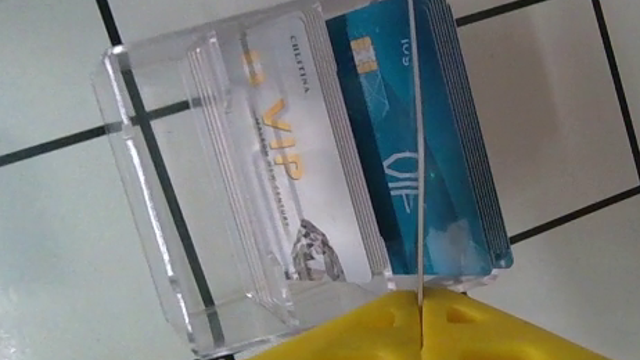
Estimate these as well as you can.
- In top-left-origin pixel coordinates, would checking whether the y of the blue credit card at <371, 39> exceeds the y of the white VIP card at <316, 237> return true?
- no
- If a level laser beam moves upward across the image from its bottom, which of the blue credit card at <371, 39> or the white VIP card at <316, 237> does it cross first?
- the white VIP card
